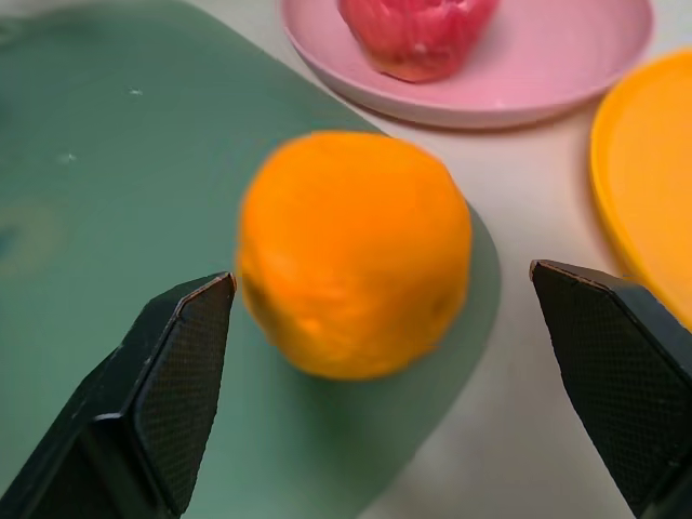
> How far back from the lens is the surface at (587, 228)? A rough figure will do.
7 inches
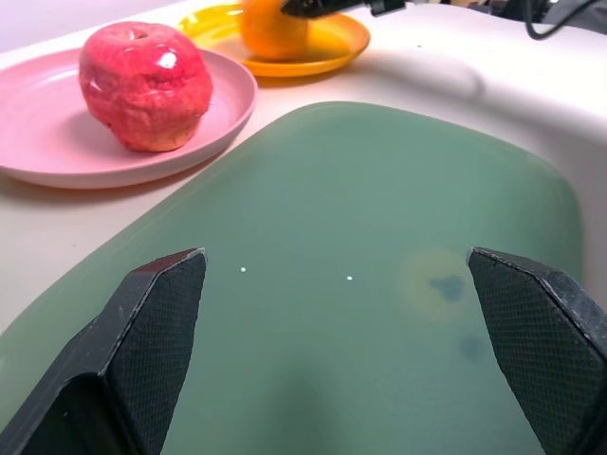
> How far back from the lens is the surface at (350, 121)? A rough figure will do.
11 inches
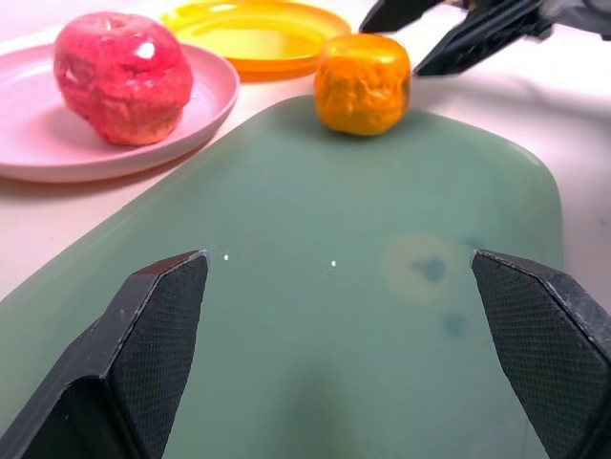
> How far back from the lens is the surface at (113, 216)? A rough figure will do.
8 inches
